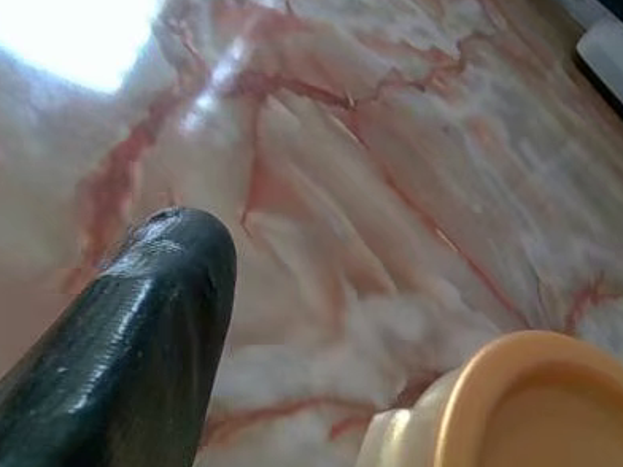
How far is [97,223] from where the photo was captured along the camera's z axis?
189 mm

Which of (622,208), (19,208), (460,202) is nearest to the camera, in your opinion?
(19,208)

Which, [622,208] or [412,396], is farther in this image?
[622,208]

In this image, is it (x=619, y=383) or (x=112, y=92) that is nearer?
(x=619, y=383)

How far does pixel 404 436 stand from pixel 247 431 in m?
0.044

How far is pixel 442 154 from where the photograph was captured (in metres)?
0.344

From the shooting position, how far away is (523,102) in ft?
1.586

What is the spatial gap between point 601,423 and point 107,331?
157 mm

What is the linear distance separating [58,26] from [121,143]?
0.175ft

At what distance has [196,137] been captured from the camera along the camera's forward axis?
23.6 centimetres

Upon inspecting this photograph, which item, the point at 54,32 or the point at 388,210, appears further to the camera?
the point at 388,210

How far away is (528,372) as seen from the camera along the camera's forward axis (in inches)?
6.58

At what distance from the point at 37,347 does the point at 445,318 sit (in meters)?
0.200

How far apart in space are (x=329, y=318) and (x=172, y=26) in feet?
0.462

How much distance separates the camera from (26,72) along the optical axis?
0.688 feet

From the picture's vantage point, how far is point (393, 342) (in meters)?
0.227

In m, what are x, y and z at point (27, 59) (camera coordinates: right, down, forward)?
(-0.088, -0.055, 0.214)

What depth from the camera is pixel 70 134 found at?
0.669 feet

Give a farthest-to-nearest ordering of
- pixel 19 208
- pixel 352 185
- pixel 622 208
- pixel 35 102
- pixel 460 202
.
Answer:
1. pixel 622 208
2. pixel 460 202
3. pixel 352 185
4. pixel 35 102
5. pixel 19 208

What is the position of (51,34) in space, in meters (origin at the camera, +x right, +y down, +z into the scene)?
(-0.086, -0.067, 0.228)

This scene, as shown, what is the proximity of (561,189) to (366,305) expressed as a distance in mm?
242

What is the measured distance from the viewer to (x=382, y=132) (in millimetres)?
320

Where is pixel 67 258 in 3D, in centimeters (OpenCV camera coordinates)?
(-6.2, 0.6, 17.7)
